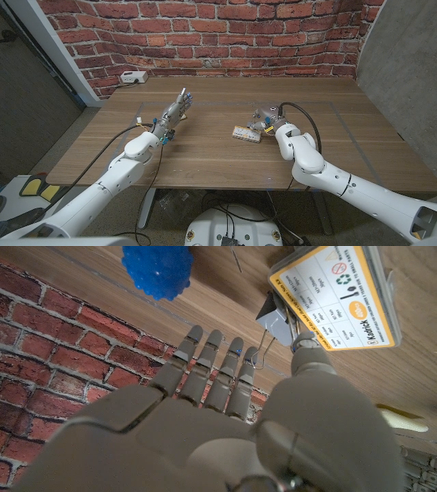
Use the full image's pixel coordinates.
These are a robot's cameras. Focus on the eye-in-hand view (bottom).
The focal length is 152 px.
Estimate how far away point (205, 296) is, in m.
0.21
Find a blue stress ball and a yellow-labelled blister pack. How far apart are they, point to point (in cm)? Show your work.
Blue stress ball: at (158, 271), depth ≈ 12.7 cm
Yellow-labelled blister pack: at (339, 292), depth ≈ 12.1 cm
Offset in the image plane ≈ 14.8 cm
Depth offset = 12.7 − 12.1 = 0.6 cm
Distance = √(offset in the image plane² + depth offset²) = √(14.8² + 0.6²) = 14.8 cm
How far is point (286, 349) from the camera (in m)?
0.26
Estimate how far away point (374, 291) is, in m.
0.11
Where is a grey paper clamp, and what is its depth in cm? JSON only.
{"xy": [274, 318], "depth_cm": 14.6}
